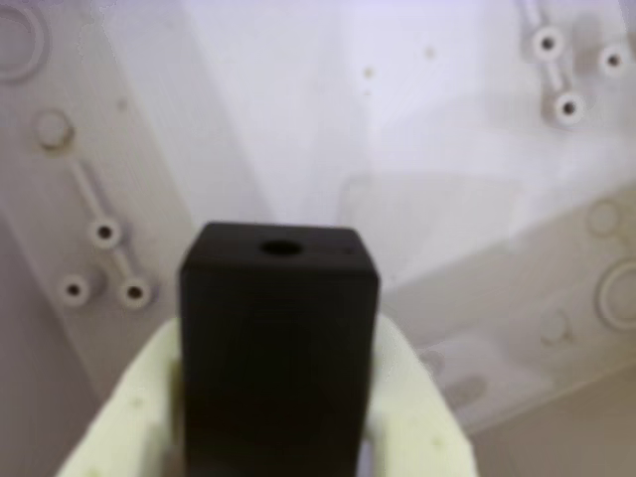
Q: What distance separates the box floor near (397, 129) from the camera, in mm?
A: Approximately 149 mm.
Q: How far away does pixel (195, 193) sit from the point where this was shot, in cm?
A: About 15.1 cm from the camera.
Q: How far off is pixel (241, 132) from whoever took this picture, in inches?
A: About 5.9 in from the camera.
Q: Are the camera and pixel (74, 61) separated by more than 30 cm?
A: No
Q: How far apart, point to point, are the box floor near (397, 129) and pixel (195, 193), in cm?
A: Around 3.7 cm, point to point.
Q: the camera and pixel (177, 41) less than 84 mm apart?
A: No
